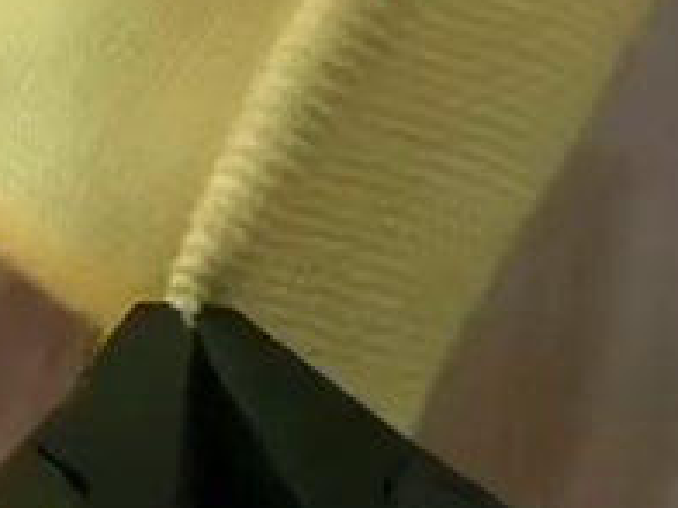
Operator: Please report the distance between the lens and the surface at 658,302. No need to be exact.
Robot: approximately 15 cm
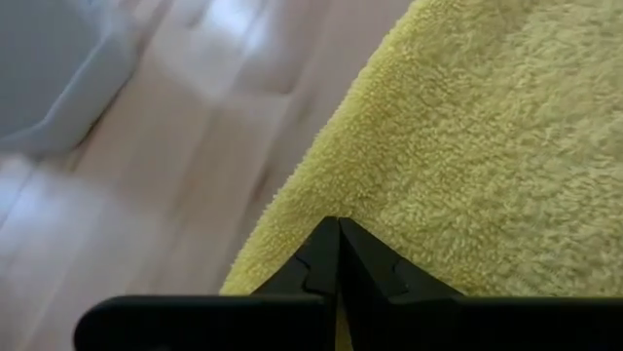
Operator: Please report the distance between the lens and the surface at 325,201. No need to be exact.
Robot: approximately 11 cm
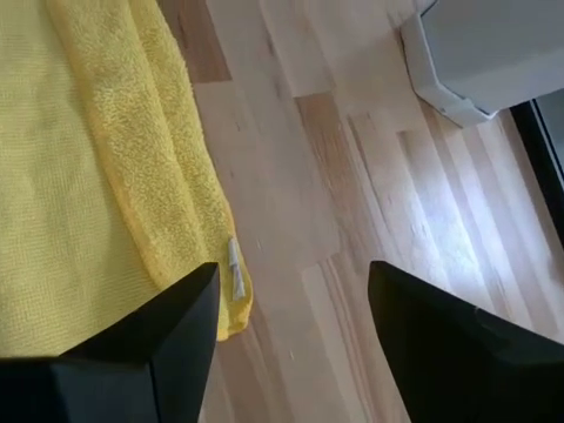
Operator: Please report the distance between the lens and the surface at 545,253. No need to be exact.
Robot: approximately 41 cm
